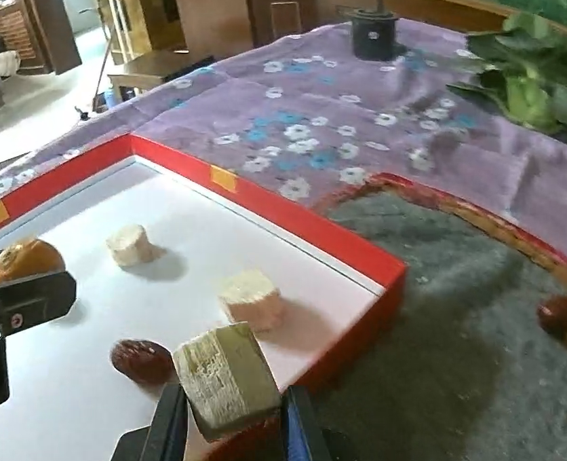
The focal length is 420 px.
Can you tell if the grey mat seen at column 459, row 352 is closer to the camera than the pale cut chunk seen at column 222, row 387? True or false?

False.

ok so point column 144, row 197 and the red date seen at column 141, row 361, which one is further away from the camera in this shot

Point column 144, row 197 is more distant.

what is distance between the red date seen at column 141, row 361 and the grey mat seen at column 459, row 352

About 5.9 in, straight-line.

How much distance separates the camera from point column 512, row 125?

It's 14.1 in away.

Find the depth of point column 354, row 172.

Maybe 12.2 in.

Which of point column 412, row 301 and point column 378, row 385 is the camera farther from?

It's point column 412, row 301.

